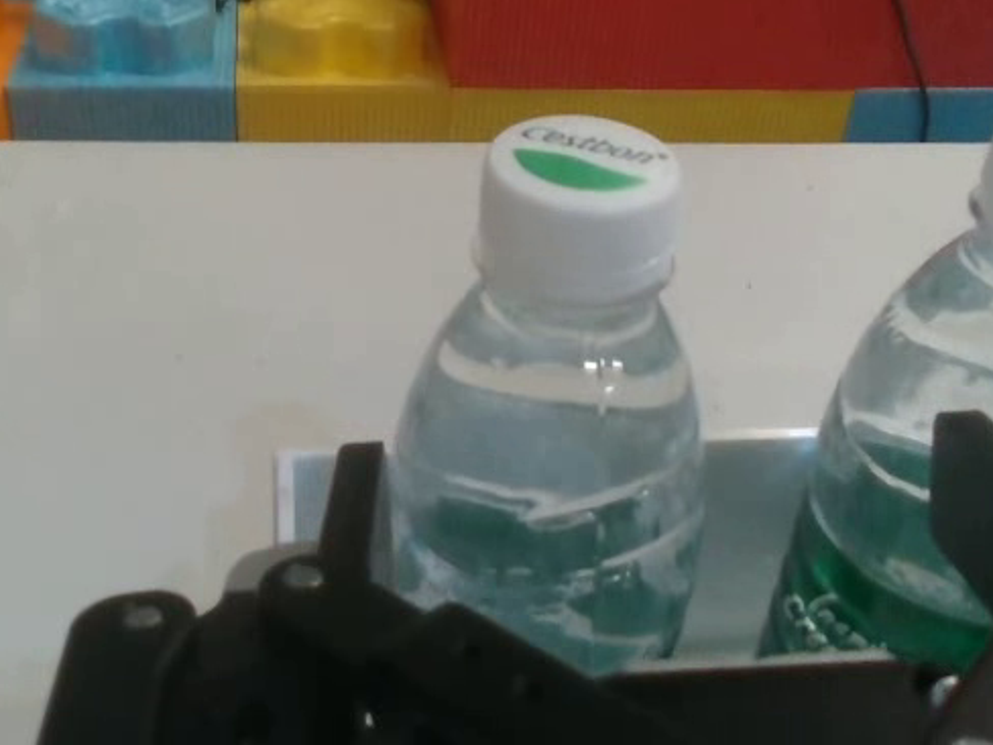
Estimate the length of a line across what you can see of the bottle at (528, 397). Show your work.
True size: about 5.0 cm
Edges: (407, 401), (692, 392)
Apparent size = sqrt((692 - 407)^2 + (401 - 392)^2) = 285 px
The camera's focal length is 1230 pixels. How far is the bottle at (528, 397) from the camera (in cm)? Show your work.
Depth = focal length * true size / apparent size = 1230 * 5.0 / 285 = 21.6 cm
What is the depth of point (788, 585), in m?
0.279
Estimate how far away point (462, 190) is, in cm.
55.6
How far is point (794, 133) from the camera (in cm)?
91.8
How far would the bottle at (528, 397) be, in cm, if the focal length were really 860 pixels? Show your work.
Depth = focal length * true size / apparent size = 860 * 5.0 / 285 = 15.1 cm
